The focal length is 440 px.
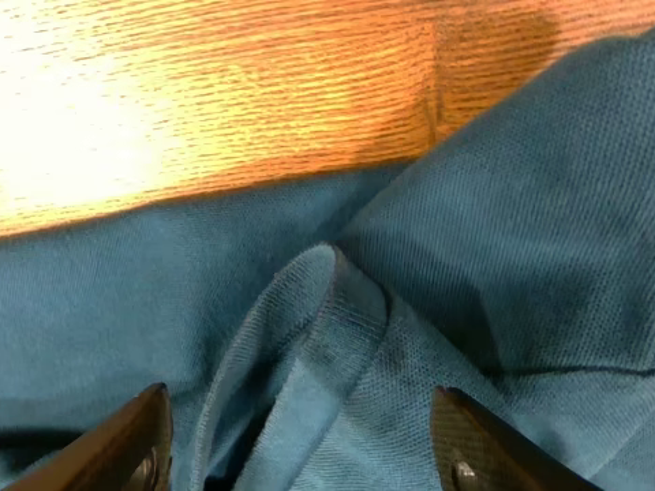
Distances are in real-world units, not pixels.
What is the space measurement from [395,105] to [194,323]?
117 mm

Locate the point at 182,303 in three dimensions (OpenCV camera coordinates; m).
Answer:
(-0.060, 0.024, 0.180)

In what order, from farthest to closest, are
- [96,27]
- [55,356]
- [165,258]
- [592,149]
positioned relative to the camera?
[55,356], [165,258], [96,27], [592,149]

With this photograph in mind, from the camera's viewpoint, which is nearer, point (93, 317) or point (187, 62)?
point (187, 62)

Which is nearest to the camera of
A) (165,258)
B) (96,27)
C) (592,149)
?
(592,149)

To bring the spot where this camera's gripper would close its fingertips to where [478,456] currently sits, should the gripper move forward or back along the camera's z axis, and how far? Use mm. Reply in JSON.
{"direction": "back", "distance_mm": 21}

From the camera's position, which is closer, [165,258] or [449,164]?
[449,164]

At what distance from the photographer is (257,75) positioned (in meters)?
0.143

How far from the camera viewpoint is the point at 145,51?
0.142 m

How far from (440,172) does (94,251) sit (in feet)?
0.445

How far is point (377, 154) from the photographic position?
5.92 inches

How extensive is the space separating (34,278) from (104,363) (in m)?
0.048

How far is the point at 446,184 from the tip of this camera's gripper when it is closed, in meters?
0.070

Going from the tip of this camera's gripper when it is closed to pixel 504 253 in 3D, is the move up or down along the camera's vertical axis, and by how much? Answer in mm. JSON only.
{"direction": "up", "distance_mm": 33}

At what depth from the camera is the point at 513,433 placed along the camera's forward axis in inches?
2.81

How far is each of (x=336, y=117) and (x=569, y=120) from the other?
6.8 centimetres

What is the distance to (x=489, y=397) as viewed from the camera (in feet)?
0.398

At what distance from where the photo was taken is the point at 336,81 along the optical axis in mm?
142

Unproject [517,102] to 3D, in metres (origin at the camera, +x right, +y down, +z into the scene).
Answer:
(0.050, -0.037, 0.117)

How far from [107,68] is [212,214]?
0.060 meters

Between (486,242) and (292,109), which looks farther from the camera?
(292,109)

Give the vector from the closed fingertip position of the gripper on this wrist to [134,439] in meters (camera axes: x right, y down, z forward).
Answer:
(-0.028, -0.002, -0.023)

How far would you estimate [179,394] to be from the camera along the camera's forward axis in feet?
0.647

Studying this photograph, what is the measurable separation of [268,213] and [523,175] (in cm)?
8.5

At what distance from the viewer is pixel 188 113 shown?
5.89 inches

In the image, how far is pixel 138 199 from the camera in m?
0.164

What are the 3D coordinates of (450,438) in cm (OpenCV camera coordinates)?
(2.4, 3.7, 8.5)
